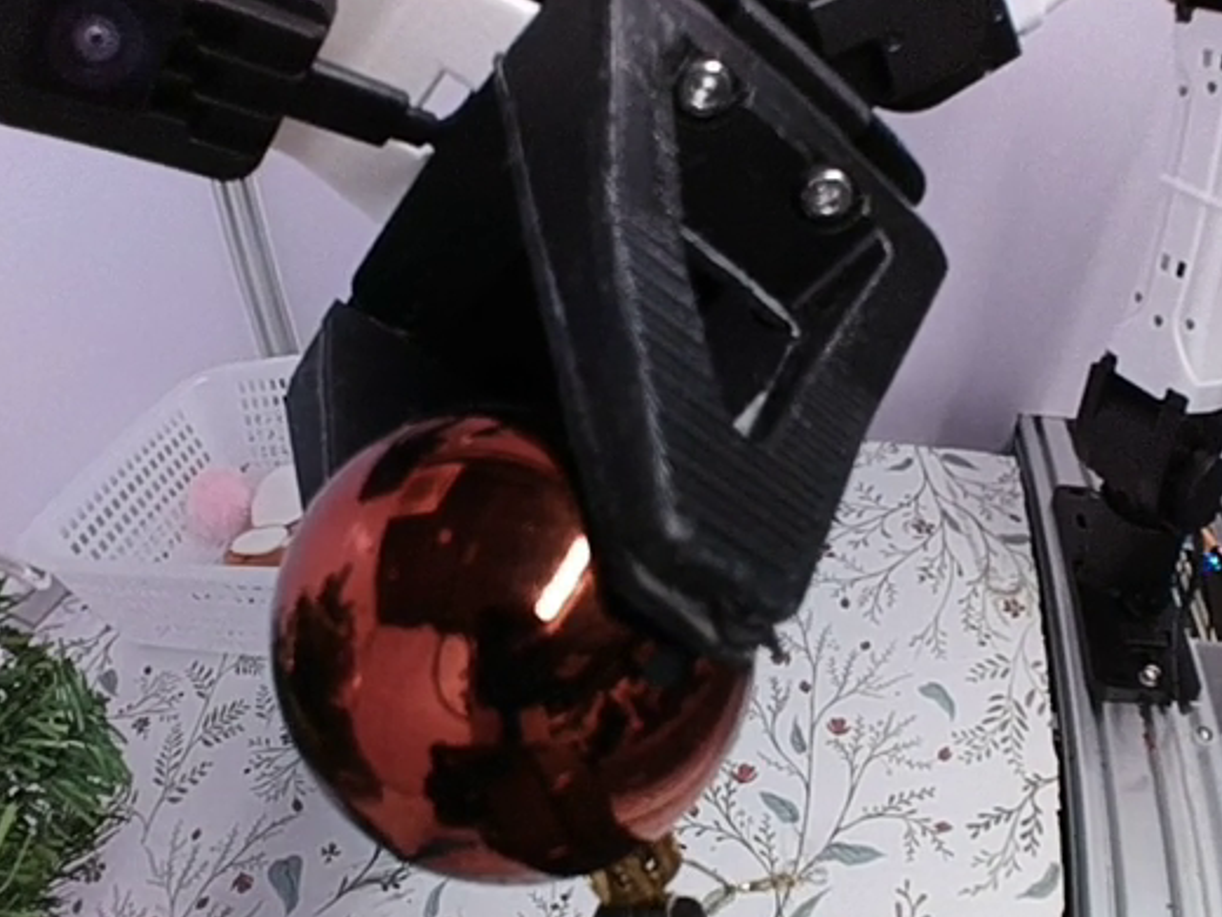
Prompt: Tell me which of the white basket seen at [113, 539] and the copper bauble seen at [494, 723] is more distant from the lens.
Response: The white basket.

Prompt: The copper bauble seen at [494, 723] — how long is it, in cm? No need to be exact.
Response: 4 cm.

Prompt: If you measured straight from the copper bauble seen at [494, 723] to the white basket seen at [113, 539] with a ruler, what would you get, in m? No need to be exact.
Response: 0.56 m.

